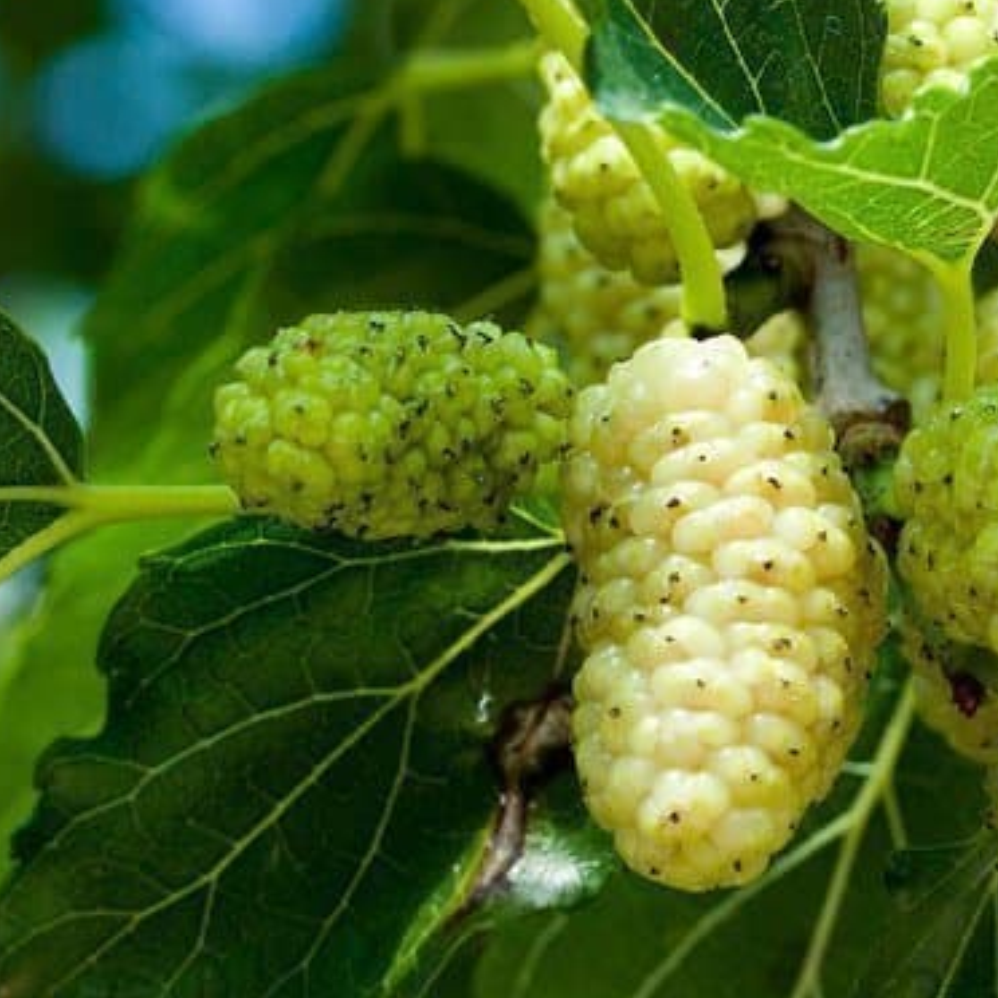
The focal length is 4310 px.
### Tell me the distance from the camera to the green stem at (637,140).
~195 millimeters

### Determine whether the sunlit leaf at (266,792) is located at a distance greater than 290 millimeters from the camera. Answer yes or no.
no

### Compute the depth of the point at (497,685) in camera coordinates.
~210 millimeters

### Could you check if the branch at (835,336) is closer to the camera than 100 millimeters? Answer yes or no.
no

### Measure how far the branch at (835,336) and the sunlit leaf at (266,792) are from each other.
~35 millimeters

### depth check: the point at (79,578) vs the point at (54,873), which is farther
the point at (79,578)

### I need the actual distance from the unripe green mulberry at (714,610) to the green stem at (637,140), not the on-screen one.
~23 millimeters

